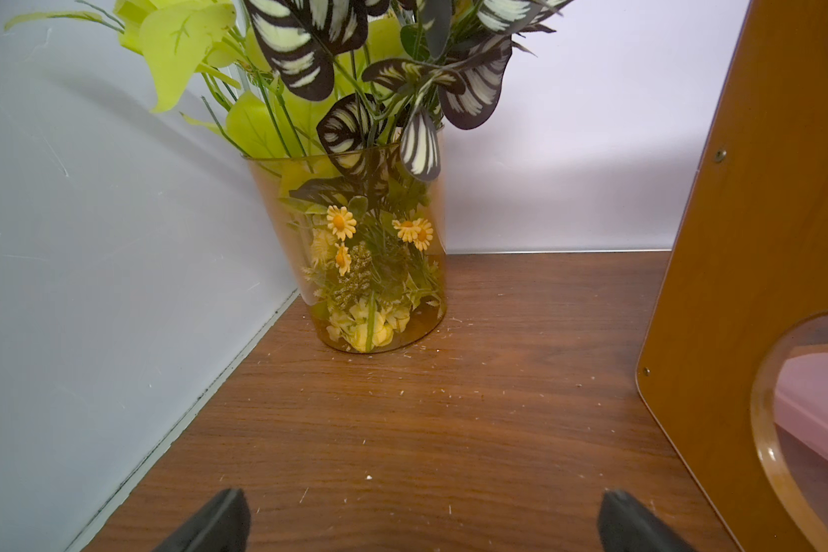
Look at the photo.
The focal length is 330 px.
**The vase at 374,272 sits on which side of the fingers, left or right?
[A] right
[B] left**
[B] left

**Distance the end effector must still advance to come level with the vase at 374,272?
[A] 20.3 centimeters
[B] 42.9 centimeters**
[A] 20.3 centimeters

